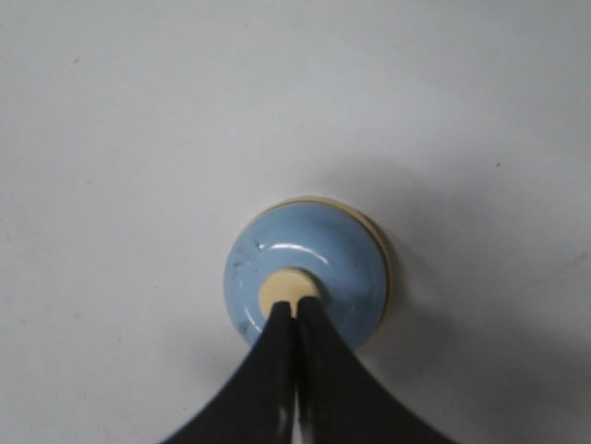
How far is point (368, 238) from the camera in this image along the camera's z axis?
15.8 centimetres

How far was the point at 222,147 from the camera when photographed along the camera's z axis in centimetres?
18.8

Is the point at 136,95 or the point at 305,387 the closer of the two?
the point at 305,387

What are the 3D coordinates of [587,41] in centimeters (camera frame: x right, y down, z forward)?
(10.7, -6.2, 16.6)

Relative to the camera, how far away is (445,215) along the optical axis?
176 mm

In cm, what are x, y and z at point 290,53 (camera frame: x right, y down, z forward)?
(-0.1, -6.3, 18.3)

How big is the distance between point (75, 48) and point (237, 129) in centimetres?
8.0

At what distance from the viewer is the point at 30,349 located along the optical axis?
0.672 ft

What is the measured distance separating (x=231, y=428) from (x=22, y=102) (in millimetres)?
192

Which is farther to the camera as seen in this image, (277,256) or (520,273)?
(520,273)

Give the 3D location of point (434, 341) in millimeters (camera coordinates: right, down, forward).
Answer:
(55, 51, 178)

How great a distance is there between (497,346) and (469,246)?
3.9 cm

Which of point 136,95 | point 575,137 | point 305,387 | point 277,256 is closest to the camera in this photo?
point 305,387

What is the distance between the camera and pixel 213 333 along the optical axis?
191 millimetres

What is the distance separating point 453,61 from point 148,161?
129 mm

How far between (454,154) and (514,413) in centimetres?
10.1

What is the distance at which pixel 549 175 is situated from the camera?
0.170 m

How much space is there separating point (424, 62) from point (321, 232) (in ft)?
0.263

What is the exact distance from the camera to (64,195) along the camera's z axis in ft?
0.655

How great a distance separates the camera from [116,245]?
0.197m

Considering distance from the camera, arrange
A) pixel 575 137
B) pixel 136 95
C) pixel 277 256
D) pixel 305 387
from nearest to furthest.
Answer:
pixel 305 387 < pixel 277 256 < pixel 575 137 < pixel 136 95

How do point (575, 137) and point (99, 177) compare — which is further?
point (99, 177)

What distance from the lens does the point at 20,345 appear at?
0.205 metres
